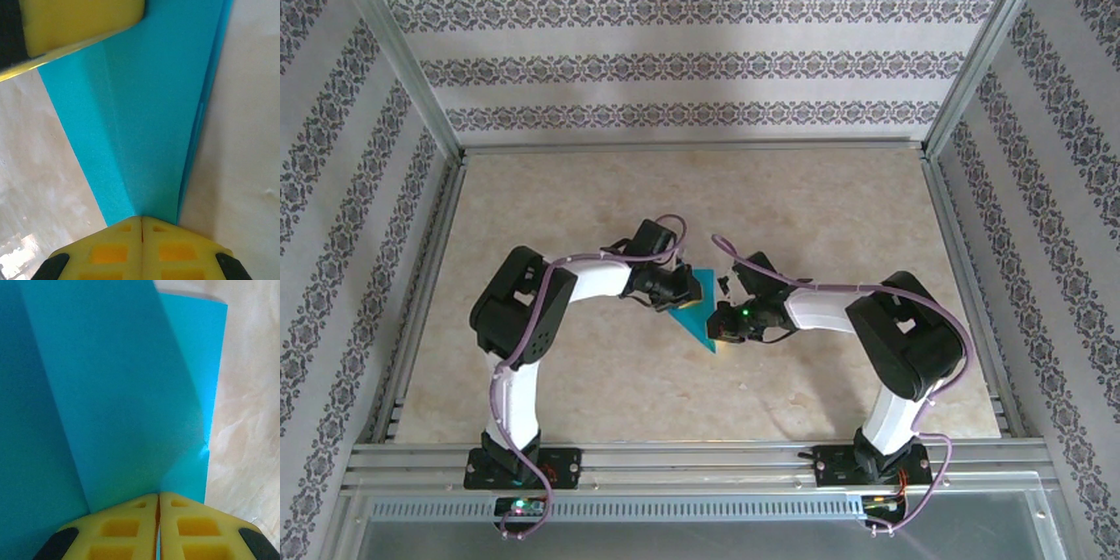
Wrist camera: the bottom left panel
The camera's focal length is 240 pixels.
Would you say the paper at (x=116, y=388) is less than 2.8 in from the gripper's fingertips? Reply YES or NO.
YES.
